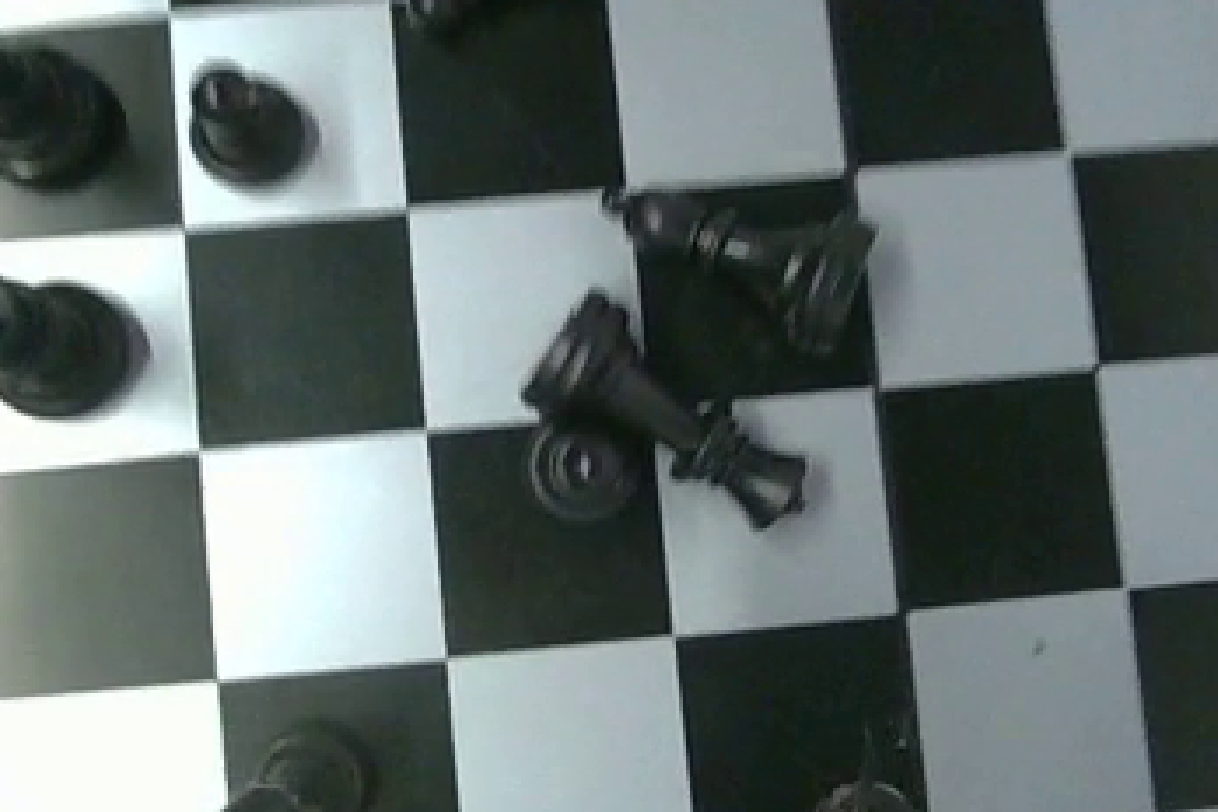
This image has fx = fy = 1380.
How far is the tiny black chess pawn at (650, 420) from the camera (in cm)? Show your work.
Physical size ≈ 3.9 cm
Edge pixels: (557, 341), (771, 522)
Size in the image = sqrt((771 - 557)^2 + (522 - 341)^2) = 280 px
Distance = focal length * physical size / size in the image = 1380 * 3.9 / 280 = 19.2 cm
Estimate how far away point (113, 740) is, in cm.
18.7
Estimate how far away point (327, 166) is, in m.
0.195
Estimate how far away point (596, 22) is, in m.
0.199
